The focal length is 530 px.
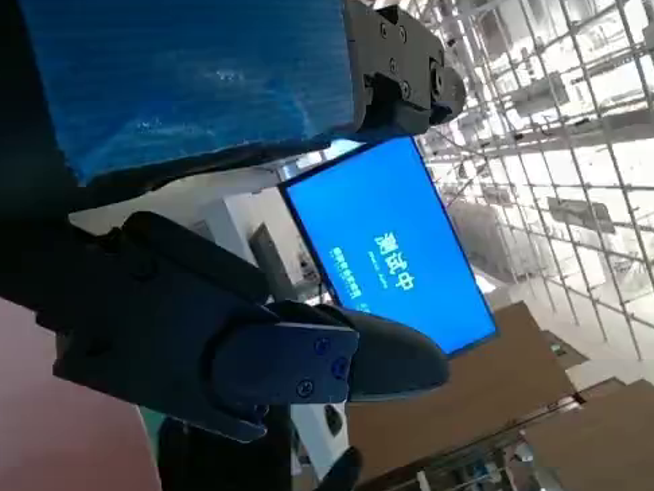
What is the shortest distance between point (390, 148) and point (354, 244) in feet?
0.843

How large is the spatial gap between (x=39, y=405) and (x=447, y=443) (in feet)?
9.503

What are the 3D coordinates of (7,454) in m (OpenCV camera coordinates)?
(-0.174, 0.114, 0.301)

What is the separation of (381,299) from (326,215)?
0.793 feet

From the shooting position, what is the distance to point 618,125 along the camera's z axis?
3579mm

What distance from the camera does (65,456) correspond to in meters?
0.312

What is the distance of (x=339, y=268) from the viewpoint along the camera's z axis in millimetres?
1273

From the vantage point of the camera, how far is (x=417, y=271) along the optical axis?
1267mm

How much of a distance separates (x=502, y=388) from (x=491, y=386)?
6.1 centimetres

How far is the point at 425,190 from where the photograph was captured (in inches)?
50.84

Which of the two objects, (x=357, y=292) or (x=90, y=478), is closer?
(x=90, y=478)

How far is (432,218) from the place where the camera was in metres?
1.282

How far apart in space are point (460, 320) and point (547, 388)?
2.031 metres

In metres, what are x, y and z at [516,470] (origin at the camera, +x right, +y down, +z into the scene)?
(1.089, 1.295, 2.982)

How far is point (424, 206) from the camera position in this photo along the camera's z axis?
1287 mm

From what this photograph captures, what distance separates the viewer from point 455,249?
1.272 m

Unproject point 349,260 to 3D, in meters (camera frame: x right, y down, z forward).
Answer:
(0.055, 0.035, 1.275)

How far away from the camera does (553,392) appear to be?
2930mm

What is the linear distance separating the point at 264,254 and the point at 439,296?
0.429m

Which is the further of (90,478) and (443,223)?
(443,223)
